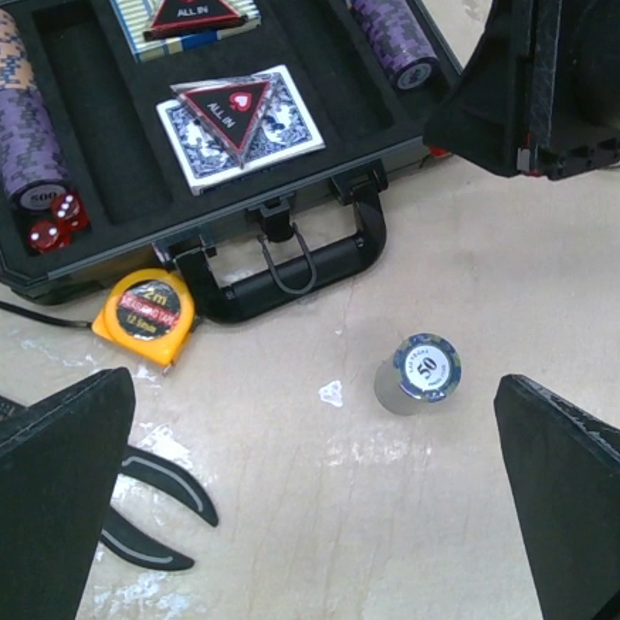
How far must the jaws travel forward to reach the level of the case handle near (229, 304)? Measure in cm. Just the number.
17.2
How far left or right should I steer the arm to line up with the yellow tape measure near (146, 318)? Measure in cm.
11.8 to the left
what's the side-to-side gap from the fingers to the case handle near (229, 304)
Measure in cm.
6.7 to the left
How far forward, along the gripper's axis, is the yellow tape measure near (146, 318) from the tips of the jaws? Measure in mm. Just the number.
161
